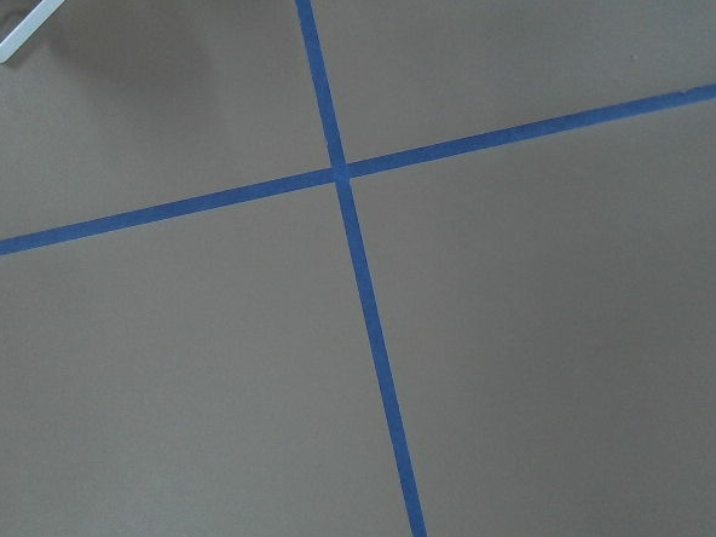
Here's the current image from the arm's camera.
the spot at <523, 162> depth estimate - 37.4 centimeters
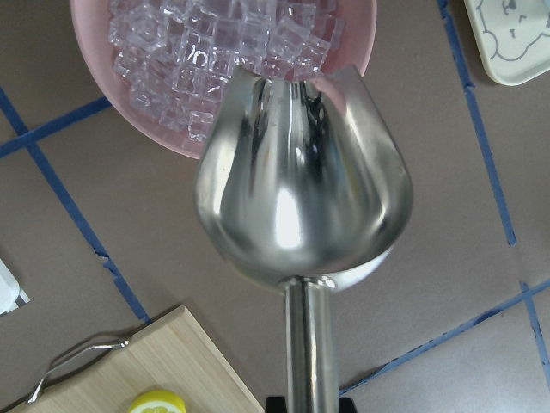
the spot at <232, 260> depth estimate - 13.5 centimeters
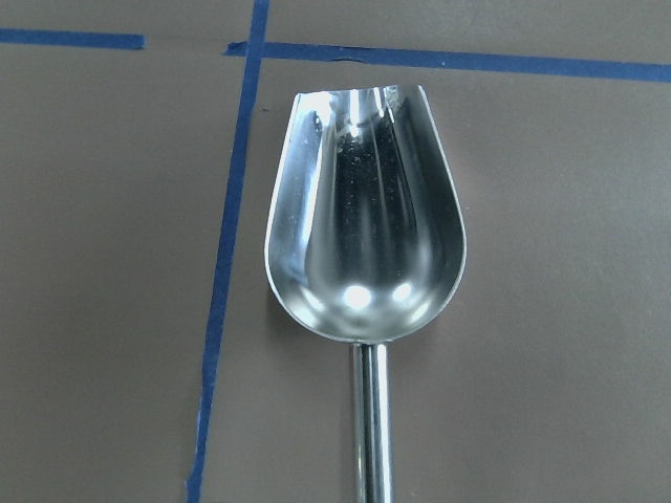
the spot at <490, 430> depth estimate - 26.2 centimeters
